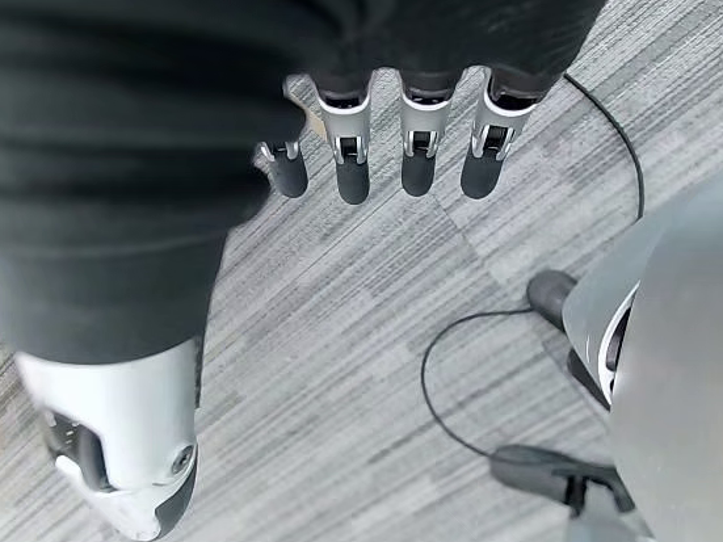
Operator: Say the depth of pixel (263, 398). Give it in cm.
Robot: approximately 72.0 centimeters
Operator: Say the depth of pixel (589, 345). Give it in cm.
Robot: approximately 25.4 centimeters
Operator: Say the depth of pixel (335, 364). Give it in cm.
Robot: approximately 67.8 centimeters
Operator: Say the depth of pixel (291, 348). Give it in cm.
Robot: approximately 70.3 centimeters
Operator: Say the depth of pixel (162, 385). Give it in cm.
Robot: approximately 7.9 centimeters
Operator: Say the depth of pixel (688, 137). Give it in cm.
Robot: approximately 54.1 centimeters
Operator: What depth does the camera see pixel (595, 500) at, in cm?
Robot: approximately 53.5 centimeters
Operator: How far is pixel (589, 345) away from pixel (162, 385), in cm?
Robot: approximately 24.8 centimeters
